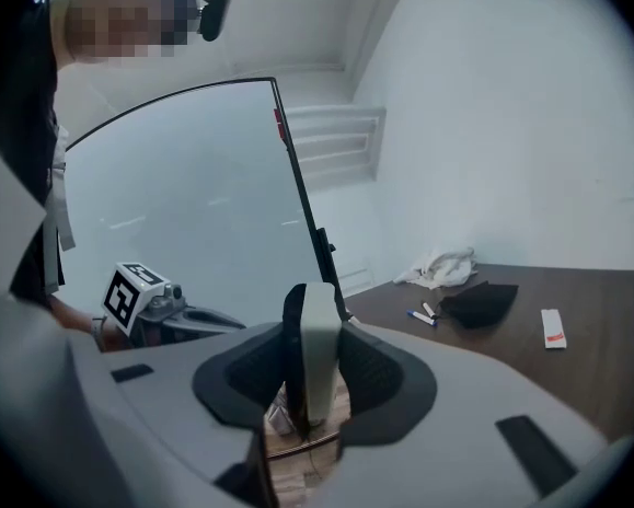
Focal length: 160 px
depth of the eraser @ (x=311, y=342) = 10 cm.
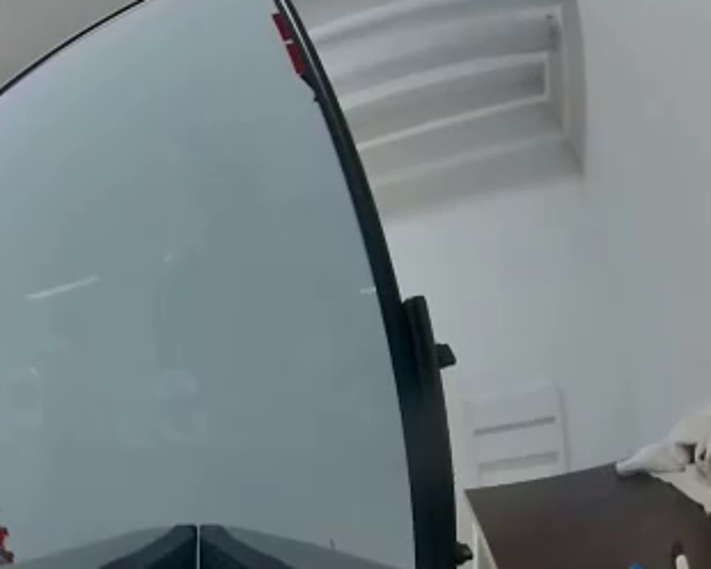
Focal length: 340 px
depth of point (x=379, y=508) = 32 cm.
